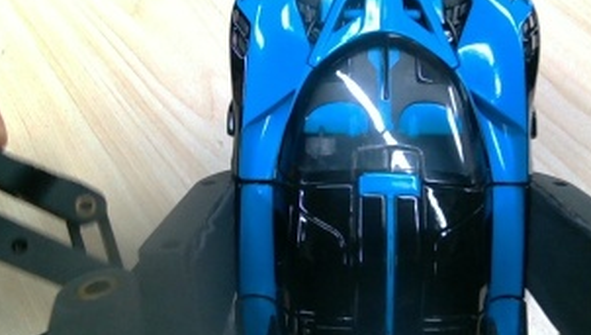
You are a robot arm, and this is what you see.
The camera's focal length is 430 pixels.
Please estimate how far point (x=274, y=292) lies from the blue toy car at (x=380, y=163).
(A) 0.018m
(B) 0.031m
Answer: B
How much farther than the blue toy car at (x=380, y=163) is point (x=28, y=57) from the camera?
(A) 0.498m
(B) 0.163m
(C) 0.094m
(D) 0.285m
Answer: B
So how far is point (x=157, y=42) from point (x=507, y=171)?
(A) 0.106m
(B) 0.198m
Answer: B
